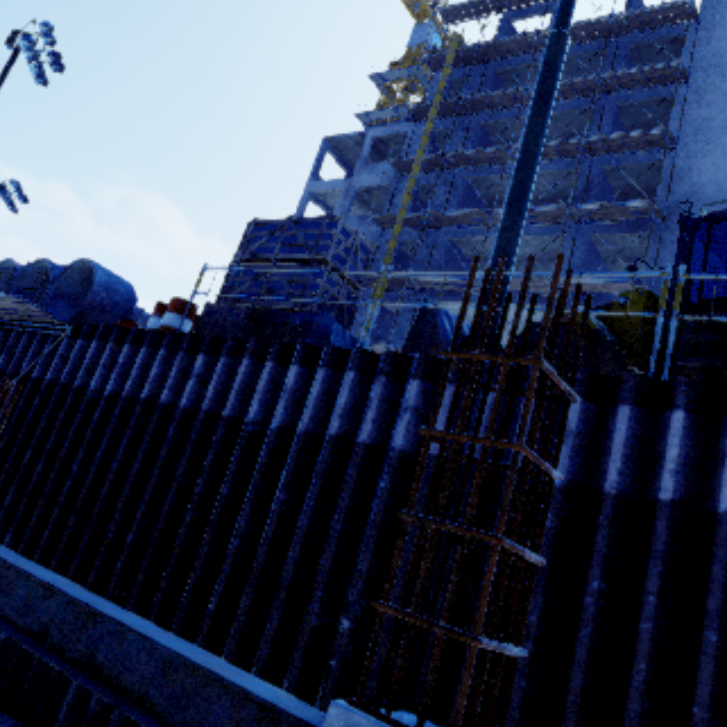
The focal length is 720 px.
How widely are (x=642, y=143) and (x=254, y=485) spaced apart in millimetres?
32473

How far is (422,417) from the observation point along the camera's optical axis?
29.3ft

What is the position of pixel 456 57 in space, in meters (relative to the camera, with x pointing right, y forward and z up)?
(5.82, 44.80, 19.59)

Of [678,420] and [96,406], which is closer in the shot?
[678,420]

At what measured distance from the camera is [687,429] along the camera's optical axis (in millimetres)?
7242

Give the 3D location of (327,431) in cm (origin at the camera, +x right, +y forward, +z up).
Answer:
(-51, 964, -84)

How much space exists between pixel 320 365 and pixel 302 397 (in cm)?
53

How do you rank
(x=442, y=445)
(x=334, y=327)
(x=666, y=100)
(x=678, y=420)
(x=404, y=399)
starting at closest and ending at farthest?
(x=442, y=445) < (x=678, y=420) < (x=404, y=399) < (x=334, y=327) < (x=666, y=100)

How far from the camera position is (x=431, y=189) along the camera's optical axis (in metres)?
42.8

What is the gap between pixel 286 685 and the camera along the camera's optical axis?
8466 mm

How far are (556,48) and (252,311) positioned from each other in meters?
6.47

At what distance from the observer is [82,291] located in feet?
53.8

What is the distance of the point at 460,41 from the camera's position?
142 feet

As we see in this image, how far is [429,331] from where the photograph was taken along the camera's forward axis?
14.4 metres

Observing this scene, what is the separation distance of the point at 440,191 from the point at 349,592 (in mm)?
36695

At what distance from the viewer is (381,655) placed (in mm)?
7998

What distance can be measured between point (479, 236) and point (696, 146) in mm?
11336

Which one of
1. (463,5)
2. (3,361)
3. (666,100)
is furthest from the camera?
(463,5)

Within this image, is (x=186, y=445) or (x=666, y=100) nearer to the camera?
(x=186, y=445)

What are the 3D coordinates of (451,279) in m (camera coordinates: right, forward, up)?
(4.45, 37.45, 4.50)

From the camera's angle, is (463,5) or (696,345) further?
(463,5)

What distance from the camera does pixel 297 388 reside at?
10.2m

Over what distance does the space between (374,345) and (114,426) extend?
27.5 metres
